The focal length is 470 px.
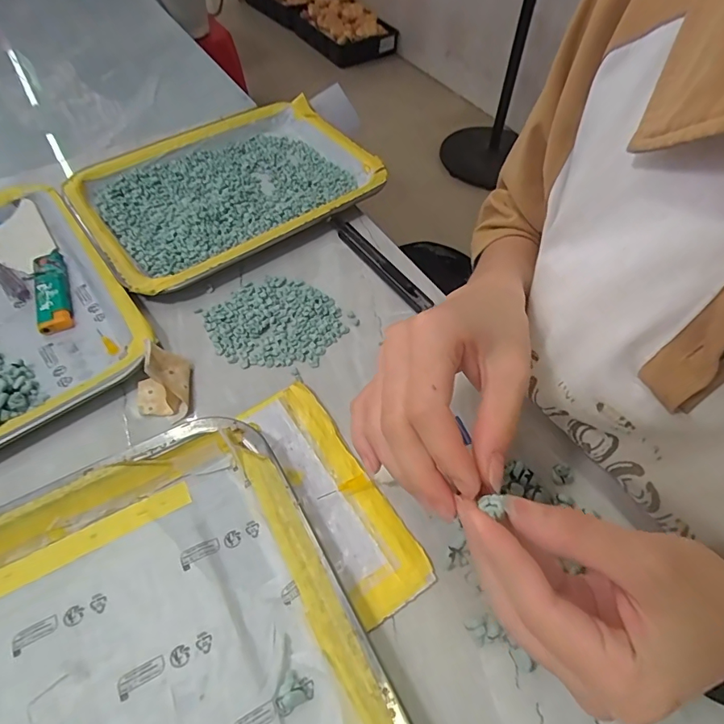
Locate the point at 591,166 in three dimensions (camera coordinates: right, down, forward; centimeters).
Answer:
(11.9, -10.1, 24.4)

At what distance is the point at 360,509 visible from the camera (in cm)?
28.6

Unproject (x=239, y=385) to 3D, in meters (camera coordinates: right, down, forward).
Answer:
(-0.089, 0.017, 0.344)

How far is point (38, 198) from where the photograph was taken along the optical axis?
0.446 meters

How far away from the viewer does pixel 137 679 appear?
23.4 cm

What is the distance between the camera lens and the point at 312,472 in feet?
0.979

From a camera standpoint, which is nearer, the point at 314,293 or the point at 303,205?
the point at 314,293

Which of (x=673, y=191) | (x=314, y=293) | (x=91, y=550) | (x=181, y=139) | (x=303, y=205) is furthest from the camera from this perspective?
(x=181, y=139)

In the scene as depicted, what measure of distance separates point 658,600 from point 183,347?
0.325 m

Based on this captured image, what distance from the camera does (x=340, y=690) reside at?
0.752 ft

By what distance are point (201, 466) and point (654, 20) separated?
0.331 m

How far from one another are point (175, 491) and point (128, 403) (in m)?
0.084

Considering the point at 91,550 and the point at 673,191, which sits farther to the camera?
the point at 91,550

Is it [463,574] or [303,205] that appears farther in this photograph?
[303,205]

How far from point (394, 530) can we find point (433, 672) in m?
0.073

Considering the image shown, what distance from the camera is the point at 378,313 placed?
0.382 metres

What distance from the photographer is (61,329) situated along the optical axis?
368mm

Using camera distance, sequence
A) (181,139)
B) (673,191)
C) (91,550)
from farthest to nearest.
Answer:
(181,139) → (91,550) → (673,191)

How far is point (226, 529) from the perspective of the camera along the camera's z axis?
27.7cm

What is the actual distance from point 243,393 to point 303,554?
0.130 metres

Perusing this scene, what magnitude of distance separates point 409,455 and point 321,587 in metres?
0.098

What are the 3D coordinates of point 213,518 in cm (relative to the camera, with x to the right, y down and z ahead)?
(-8.9, 9.3, 28.0)

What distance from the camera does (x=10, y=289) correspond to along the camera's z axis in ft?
1.283
